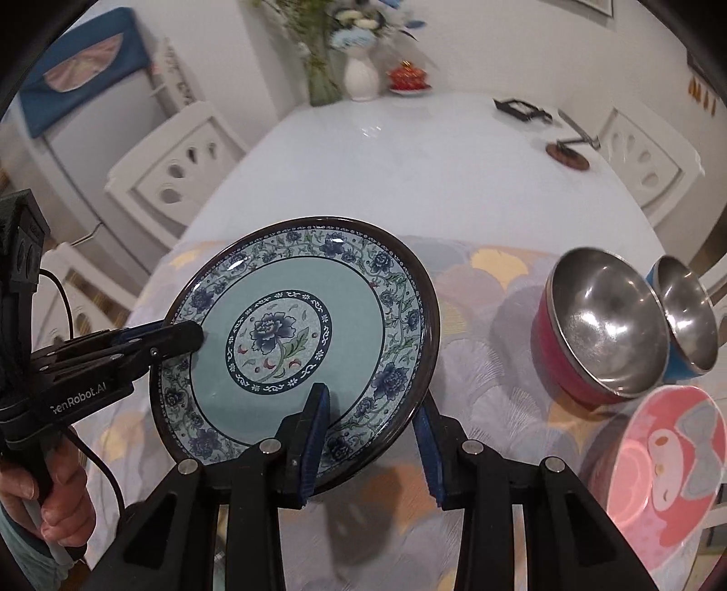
Calculate the distance from point (372, 423) to the red outer wall @ (556, 359).
A) 5 cm B) 12 cm C) 3 cm D) 8 cm
=> B
Is the camera closer to the red outer wall @ (556, 359) than to the long white glossy table @ (409, 150)?
A) Yes B) No
=> A
Estimate the distance from the camera to point (372, 423).
A) 11 cm B) 32 cm C) 7 cm D) 19 cm
=> A
Does point (404, 126) sit beyond the 90 cm mark from the camera?
A) Yes B) No
=> B
Point (386, 131) — depth?
A) 43 cm B) 92 cm
=> A
I need to know which of point (429, 266) and point (200, 287) is farther from the camera.
A) point (429, 266) B) point (200, 287)
=> A
How far away does point (425, 549) sit from the point where this was shot?
A) 10 cm B) 14 cm
=> B
Distance from point (425, 549) to the long white glossy table @ (409, 150)?
A) 49 cm B) 98 cm
=> A
